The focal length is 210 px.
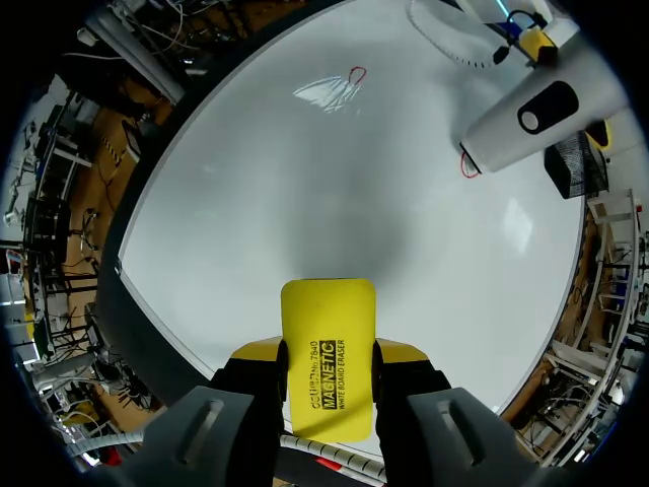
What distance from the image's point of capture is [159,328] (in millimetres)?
187

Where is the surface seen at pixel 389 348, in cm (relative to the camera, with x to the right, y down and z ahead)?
(2.8, 4.6, 8.8)

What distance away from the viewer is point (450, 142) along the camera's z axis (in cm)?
17.8

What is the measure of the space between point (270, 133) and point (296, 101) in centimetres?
4.7

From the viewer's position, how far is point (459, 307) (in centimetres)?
17.4

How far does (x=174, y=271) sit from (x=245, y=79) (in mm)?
246

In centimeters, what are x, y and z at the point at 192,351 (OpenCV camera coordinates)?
(-15.5, 11.7, 18.4)

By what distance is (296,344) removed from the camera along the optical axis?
0.304ft

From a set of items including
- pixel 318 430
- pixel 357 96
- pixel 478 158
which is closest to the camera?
pixel 318 430

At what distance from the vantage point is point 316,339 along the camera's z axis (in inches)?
3.65

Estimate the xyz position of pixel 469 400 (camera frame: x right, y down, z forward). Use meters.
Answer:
(0.046, 0.050, 0.045)

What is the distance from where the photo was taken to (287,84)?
18.8cm

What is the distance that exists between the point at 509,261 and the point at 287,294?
0.228 m

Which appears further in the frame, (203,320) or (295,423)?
(203,320)

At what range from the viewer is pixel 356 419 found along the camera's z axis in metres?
0.083

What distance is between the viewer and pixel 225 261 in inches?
7.29

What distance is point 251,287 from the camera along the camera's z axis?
183 mm

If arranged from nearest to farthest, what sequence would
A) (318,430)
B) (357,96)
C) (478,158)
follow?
(318,430)
(478,158)
(357,96)

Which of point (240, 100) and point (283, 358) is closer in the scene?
point (283, 358)

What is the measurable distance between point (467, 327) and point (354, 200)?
169 millimetres

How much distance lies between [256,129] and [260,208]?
0.088 metres

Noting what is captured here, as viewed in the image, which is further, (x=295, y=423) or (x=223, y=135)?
(x=223, y=135)

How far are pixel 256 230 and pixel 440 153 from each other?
19.4 cm
